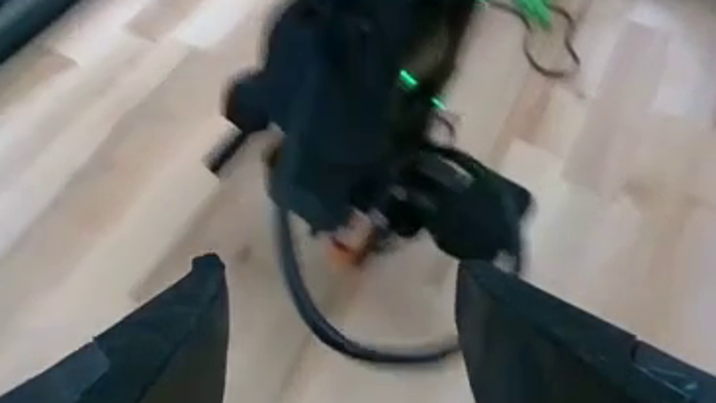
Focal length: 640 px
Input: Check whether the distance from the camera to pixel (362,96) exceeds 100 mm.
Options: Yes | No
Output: Yes
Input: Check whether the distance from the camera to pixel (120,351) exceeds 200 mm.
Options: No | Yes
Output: No
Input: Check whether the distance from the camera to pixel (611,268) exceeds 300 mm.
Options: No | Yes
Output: Yes
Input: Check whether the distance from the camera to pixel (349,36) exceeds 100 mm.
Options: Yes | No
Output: Yes
